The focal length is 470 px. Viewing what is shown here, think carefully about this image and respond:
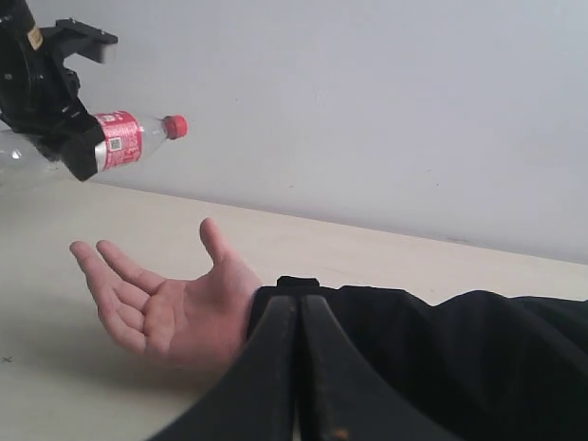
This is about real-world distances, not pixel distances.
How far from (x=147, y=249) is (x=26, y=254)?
5.27 inches

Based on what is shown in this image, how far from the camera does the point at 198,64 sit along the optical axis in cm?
65.1

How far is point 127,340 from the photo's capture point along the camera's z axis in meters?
0.323

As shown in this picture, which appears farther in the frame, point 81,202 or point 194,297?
point 81,202

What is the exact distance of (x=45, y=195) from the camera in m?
0.697

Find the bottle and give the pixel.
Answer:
[117,142]

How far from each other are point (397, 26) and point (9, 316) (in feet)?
1.765

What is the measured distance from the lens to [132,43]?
0.655m

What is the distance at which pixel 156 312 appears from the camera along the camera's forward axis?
0.341 meters

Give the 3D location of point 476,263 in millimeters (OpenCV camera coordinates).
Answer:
(246, 57, 637)

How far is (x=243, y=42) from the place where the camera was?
626 millimetres

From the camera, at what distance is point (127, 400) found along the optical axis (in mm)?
378

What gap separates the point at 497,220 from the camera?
67.6cm

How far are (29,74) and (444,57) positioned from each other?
465 mm

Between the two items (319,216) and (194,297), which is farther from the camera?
(319,216)

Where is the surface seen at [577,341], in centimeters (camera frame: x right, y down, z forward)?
(13.4, 5.7, 22.6)

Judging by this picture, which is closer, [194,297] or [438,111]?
[194,297]

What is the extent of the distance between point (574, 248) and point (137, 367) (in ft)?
1.973
